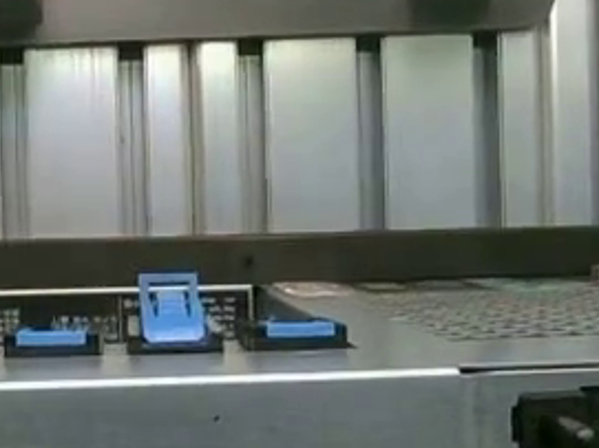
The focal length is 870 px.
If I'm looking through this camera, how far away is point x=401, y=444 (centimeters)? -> about 12.6 cm
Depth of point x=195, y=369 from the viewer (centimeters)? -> about 12.6 cm
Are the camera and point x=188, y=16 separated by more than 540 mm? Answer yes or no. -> no
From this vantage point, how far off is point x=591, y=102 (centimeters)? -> about 31.4 cm
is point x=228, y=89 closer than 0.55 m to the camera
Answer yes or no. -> yes
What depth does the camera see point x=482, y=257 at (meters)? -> about 0.289 m
